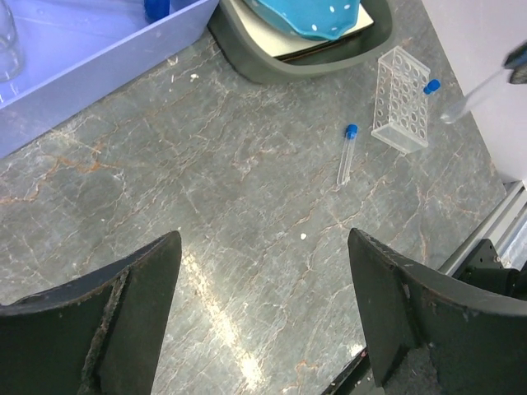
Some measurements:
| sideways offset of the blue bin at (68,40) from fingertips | left by 167 millimetres |
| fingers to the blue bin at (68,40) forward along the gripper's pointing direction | 195 millimetres |
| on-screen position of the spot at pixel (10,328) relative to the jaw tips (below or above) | below |
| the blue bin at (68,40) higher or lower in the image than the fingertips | higher |
